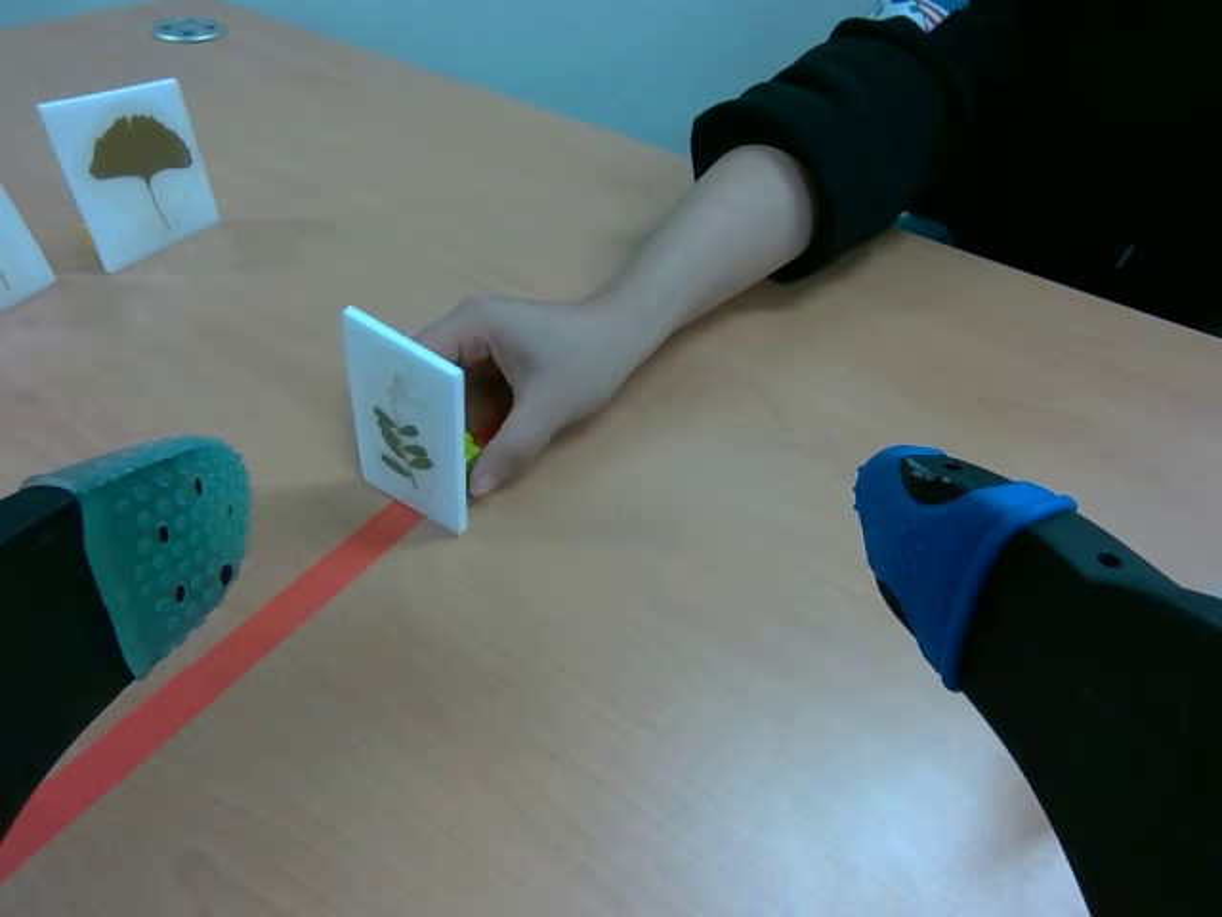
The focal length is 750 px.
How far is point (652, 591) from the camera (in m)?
0.341
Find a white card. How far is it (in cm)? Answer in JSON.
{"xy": [125, 144], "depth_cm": 45.5}
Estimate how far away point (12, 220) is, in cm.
43.8
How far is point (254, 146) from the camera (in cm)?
63.0
